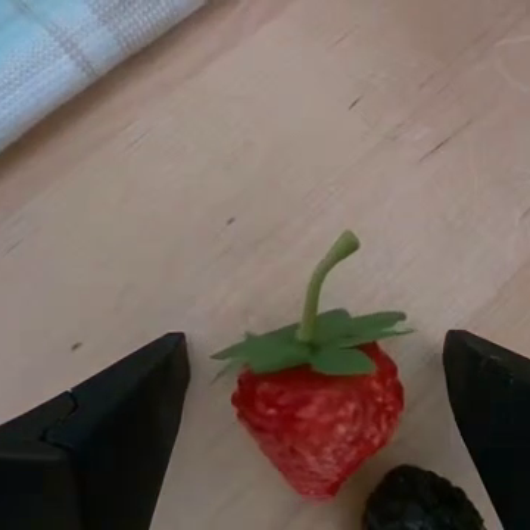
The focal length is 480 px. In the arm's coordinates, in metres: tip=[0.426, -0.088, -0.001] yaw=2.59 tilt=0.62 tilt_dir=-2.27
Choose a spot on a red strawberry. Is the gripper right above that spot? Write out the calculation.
Red strawberry: at (317, 420)
Where the gripper would land: (303, 353)
Offset right in the image ≈ -0.002 m
Offset up in the image ≈ -0.014 m
Image right, in the arm's axes = (cos(yaw), sin(yaw)) = (cos(2.59), sin(2.59)) = (-0.852, 0.524)
Image up, in the arm's axes = (-sin(yaw), cos(yaw)) = (-0.524, -0.852)
Move = offset right * image right + offset up * image up = -0.002 * (-0.852, 0.524) + (-0.014) * (-0.524, -0.852) = (0.009, 0.011) m
Goal = tip + move = (0.426, -0.088) + (0.009, 0.011) = (0.435, -0.077) m
Length of the move = sqrt(0.009^2 + 0.011^2) = 0.014 m
Lined up (within 0.02 m)? 0.014 < 0.02, so yes
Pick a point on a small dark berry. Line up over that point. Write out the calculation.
Small dark berry: at (424, 505)
Where the gripper would land: (303, 353)
Offset right in the image ≈ 0.022 m
Offset up in the image ≈ -0.031 m
Image right, in the arm's axes = (cos(yaw), sin(yaw)) = (cos(2.59), sin(2.59)) = (-0.852, 0.524)
Image up, in the arm's axes = (-sin(yaw), cos(yaw)) = (-0.524, -0.852)
Move = offset right * image right + offset up * image up = 0.022 * (-0.852, 0.524) + (-0.031) * (-0.524, -0.852) = (-0.002, 0.038) m
Goal = tip + move = (0.426, -0.088) + (-0.002, 0.038) = (0.424, -0.050) m
Length of the move = sqrt((-0.002)^2 + 0.038^2) = 0.038 m
Lined up before moving (within 0.02 m)? 0.038 >= 0.02, so no
